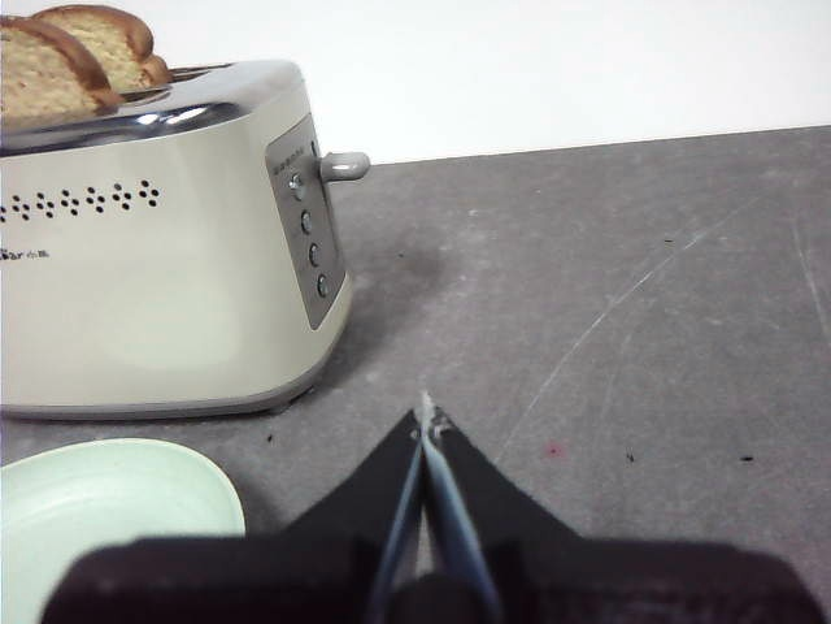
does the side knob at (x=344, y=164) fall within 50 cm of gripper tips yep
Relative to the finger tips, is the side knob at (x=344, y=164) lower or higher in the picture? higher
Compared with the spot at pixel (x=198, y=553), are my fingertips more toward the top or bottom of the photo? top
